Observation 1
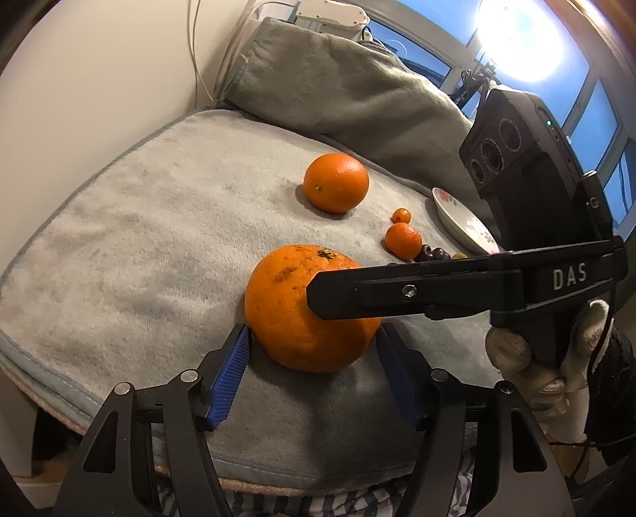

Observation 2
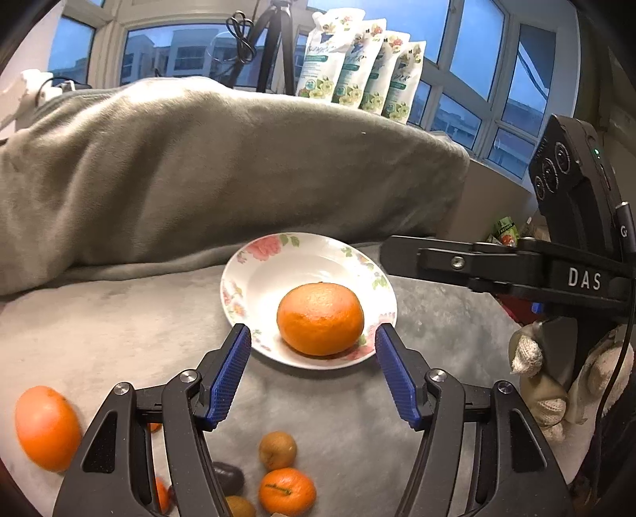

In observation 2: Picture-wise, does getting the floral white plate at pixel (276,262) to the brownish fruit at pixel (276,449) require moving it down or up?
Down
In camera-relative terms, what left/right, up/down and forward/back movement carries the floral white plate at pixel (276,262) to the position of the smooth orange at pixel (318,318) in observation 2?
4.6 centimeters right, 4.0 centimeters down, 11.1 centimeters back
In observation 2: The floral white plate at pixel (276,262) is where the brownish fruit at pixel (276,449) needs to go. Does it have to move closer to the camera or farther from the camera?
Farther
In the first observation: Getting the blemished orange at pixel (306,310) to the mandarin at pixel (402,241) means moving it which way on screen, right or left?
Right
